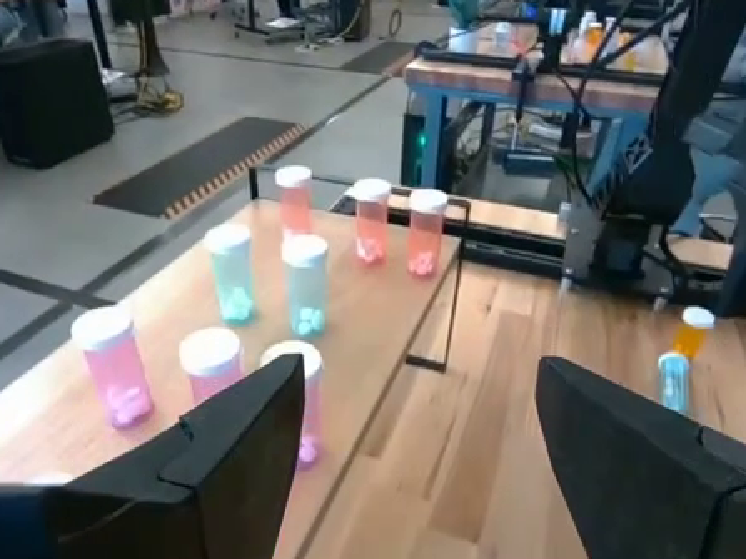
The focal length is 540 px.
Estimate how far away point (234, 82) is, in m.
4.45
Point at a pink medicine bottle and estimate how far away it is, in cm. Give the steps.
Location: (429, 201)
Edge pixels: (425, 276), (429, 189)
Span in the image = sqrt((429 - 425)**2 + (276 - 189)**2) = 87 px
Real span ~ 6.5 cm
Distance from the camera = focal length * real span / span in the image = 540 * 6.5 / 87 = 40.3 cm
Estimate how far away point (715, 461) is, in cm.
6.5
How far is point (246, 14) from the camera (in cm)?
568.9
